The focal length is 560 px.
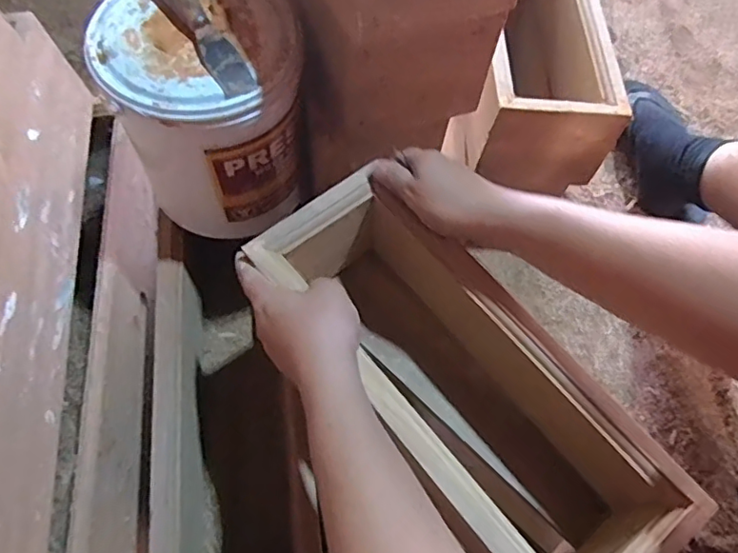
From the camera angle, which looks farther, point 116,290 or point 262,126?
point 116,290

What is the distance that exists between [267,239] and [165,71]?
15.7 cm

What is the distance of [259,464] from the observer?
692mm

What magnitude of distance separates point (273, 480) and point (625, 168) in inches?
26.93

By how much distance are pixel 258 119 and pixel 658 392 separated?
1.944 feet

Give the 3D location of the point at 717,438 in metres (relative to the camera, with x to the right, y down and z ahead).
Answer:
(0.442, 0.205, 0.679)

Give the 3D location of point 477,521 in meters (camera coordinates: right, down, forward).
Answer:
(0.078, 0.174, 0.394)

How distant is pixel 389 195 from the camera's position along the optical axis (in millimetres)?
505

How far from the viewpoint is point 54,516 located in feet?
1.697

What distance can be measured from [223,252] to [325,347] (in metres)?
0.385

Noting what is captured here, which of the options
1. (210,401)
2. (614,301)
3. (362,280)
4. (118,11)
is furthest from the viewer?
(210,401)

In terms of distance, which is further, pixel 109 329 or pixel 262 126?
pixel 109 329

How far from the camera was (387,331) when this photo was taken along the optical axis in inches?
24.02

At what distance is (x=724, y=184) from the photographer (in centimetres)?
64.3

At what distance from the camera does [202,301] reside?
73.1 cm

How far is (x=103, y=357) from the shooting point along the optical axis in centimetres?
59.7

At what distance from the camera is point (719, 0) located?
102.3 centimetres

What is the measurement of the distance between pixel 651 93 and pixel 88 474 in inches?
35.48

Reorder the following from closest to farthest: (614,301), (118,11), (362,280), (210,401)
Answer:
(614,301)
(118,11)
(362,280)
(210,401)

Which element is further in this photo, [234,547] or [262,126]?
[234,547]

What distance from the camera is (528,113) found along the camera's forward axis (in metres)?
0.592

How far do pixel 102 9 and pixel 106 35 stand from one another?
0.035 metres

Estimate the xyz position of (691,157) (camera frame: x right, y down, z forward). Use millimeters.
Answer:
(424, -156, 710)
